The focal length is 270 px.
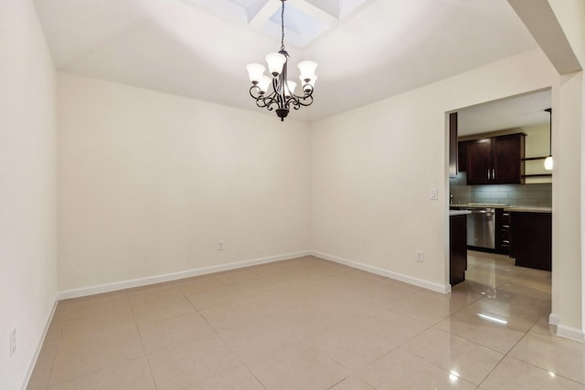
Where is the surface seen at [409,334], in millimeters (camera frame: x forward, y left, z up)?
(2188, -940, -1128)

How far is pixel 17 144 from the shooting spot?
5.25ft

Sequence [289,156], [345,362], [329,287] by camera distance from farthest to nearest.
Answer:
[289,156]
[329,287]
[345,362]

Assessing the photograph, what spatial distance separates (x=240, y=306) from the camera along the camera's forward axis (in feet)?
9.04

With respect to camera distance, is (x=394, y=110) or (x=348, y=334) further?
(x=394, y=110)

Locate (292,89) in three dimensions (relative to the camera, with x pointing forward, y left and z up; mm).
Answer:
(2613, -4, 1013)

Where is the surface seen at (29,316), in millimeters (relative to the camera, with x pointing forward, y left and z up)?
(1767, 1712, -792)

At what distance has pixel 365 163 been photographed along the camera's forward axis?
158 inches

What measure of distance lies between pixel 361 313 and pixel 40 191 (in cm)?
294

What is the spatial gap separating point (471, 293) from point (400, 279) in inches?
30.2

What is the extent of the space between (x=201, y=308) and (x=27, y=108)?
211cm

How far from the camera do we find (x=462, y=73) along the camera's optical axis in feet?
9.55

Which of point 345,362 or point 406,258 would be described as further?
point 406,258

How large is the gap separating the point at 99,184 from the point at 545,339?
4428 mm

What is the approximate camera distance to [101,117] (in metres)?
3.08

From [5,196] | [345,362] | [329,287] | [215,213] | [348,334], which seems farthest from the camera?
[215,213]

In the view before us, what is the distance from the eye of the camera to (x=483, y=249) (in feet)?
17.1

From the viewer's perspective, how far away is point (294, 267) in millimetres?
4203

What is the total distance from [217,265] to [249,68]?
9.02 feet

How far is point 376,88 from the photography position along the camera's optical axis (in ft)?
11.5

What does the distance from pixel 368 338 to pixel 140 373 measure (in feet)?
5.32

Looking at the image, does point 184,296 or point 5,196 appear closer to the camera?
point 5,196

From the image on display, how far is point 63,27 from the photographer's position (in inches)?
90.8
